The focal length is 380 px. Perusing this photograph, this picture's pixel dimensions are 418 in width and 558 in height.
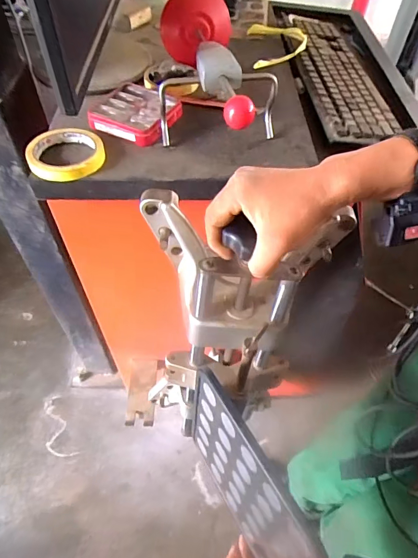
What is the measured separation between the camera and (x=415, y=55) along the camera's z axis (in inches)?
76.72

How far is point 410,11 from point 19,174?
2474mm

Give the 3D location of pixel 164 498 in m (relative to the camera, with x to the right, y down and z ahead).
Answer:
(-0.130, 0.638, 1.113)

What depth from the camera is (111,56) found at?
0.673 meters

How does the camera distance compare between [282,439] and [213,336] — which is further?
[282,439]

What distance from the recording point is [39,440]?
121.0 cm

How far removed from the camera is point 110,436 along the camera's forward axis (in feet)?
3.988

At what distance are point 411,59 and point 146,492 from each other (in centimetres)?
230.0

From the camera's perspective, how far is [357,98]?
2.043 ft

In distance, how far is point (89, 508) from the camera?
43.53 inches

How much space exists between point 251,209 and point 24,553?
119.4cm

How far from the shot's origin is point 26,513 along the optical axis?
1.095 metres

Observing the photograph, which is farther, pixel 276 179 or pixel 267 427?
pixel 267 427

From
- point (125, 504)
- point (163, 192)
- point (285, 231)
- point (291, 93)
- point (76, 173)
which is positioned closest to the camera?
point (285, 231)

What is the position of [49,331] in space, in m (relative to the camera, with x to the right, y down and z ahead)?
(-0.597, 0.198, 1.435)

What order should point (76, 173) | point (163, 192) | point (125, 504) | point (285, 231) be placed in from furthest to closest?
point (125, 504) > point (76, 173) > point (163, 192) > point (285, 231)

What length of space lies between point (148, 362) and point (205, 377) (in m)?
0.572

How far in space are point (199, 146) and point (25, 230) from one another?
44.5 cm

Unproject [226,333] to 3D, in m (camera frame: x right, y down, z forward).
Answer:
(0.020, 0.065, 0.457)

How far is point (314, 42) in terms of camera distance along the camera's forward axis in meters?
0.729

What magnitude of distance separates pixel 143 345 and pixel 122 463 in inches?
20.73

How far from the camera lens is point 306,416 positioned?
49.32 inches

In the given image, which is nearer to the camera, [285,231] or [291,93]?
[285,231]
